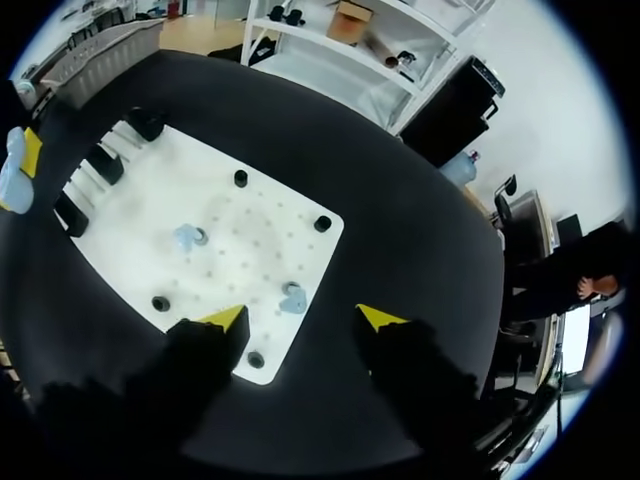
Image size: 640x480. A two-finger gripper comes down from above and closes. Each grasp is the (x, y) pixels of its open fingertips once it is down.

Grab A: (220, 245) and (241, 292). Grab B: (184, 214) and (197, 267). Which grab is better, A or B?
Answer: B

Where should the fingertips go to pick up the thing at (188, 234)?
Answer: [[183, 218], [201, 260]]

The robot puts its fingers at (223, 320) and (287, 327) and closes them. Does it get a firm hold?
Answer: No

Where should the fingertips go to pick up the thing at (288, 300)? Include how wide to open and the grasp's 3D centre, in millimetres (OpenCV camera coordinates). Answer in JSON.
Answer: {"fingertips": [[283, 274], [290, 326]], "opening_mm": 41, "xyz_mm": [-16, 50, 153]}

